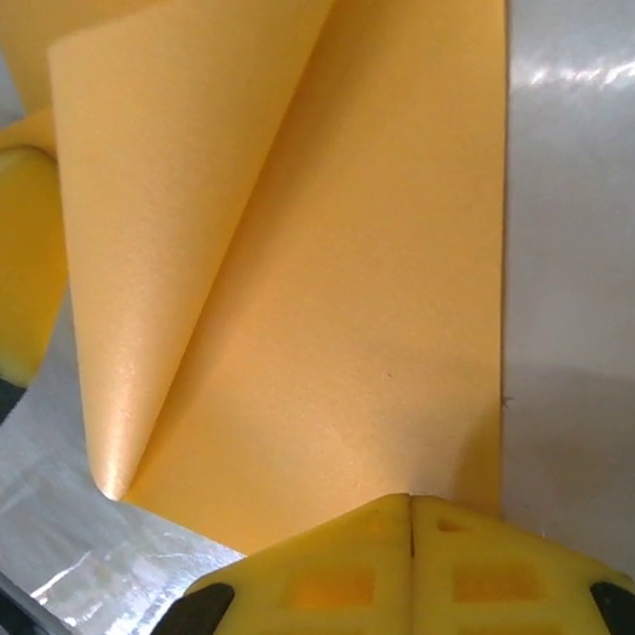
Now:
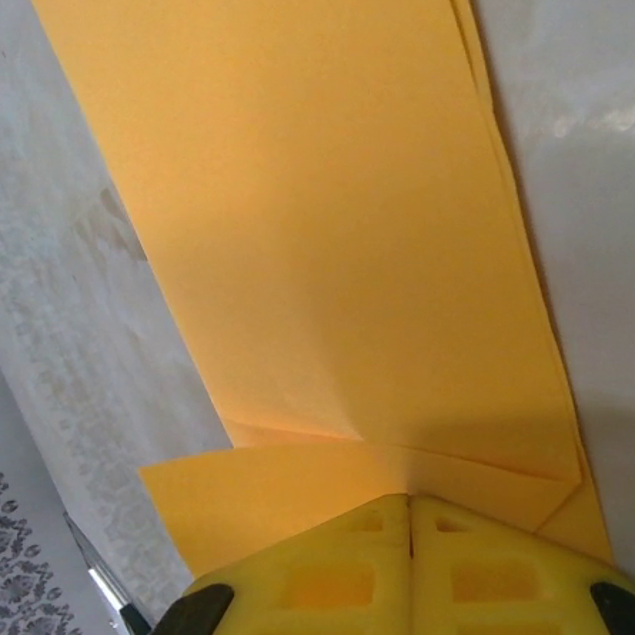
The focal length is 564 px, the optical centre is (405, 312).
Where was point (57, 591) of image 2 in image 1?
out of view
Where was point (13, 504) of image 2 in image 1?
out of view
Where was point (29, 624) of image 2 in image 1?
out of view
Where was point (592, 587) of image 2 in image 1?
on the gripper
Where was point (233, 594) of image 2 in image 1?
on the gripper
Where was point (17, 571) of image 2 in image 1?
out of view
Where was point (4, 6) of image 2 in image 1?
out of view
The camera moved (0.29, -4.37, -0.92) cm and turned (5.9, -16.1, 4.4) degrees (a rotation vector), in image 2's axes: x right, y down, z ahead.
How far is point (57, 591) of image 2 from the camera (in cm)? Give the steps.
In image 1: out of view, so can't triangulate
Depth by eye ≈ 63.3 cm
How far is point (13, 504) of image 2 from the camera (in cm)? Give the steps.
In image 1: out of view, so can't triangulate
Depth by eye ≈ 59.9 cm
